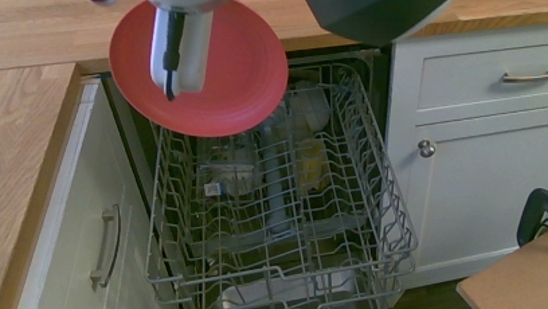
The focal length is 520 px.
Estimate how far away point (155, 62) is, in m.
0.38
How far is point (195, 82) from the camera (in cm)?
41.2
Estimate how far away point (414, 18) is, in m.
0.28
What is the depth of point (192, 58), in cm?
38.6
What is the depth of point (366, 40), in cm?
29.9
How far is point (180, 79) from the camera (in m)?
0.39
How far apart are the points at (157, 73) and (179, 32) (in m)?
0.04
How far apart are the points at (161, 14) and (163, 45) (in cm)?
2.2
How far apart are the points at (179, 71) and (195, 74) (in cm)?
1.6
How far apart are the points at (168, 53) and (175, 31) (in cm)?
1.6
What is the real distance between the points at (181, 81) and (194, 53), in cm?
2.5
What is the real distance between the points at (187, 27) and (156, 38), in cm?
2.3
